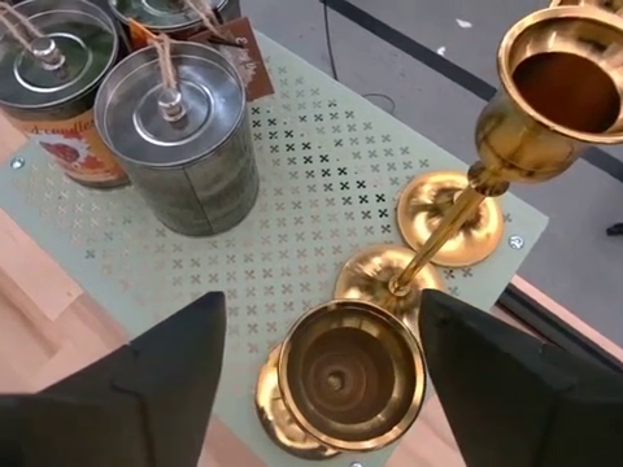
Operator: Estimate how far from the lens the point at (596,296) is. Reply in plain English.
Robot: The camera sees the point at (596,296) at a depth of 125.8 cm.
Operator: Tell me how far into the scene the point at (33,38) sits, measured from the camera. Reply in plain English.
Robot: The point at (33,38) sits 21.4 cm from the camera.
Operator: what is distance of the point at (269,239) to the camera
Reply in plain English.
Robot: Relative to the camera, the point at (269,239) sits at a depth of 27.8 cm.
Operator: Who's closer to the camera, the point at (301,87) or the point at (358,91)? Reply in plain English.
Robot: In the depth comparison of the point at (301,87) and the point at (358,91), the closer one is the point at (301,87).
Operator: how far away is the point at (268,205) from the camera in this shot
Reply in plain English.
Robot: From the viewpoint of this photo, the point at (268,205) is 28.6 cm away.
